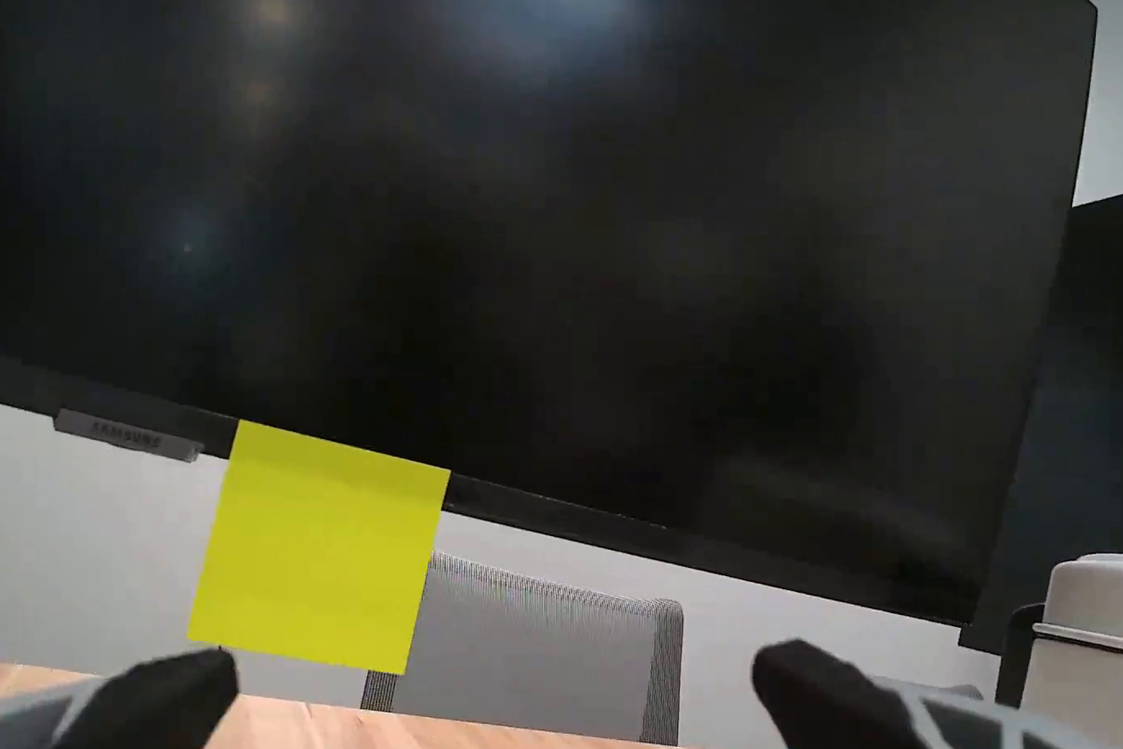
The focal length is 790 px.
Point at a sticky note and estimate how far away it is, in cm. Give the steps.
Position in the image: (313, 573)
Edges: (212, 529), (424, 577)
Apparent span = √((424 - 212)² + (577 - 529)²) = 217 px
Real span ≈ 7.6 cm
Distance = focal length × real span / apparent span = 790 × 7.6 / 217 = 27.7 cm
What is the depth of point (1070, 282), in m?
1.517
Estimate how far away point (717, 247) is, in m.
0.319
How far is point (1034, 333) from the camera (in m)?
0.389
